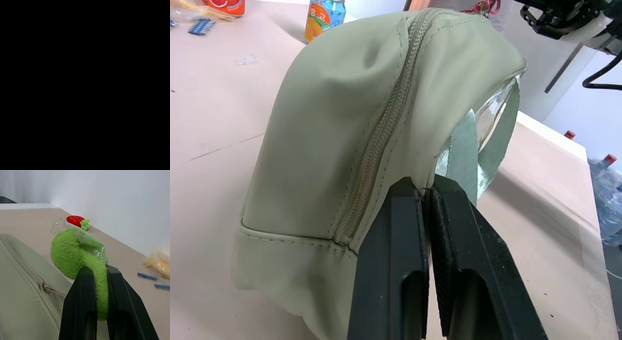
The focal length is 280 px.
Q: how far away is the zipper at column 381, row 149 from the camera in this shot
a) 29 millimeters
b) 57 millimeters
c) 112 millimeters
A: c
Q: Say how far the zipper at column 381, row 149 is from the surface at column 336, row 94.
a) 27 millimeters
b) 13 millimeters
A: a
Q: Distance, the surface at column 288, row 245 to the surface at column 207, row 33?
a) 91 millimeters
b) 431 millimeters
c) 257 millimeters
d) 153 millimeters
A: b
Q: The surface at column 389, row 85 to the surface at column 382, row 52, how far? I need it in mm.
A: 13 millimeters
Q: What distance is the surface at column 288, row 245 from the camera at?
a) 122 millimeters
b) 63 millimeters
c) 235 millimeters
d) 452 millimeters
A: a
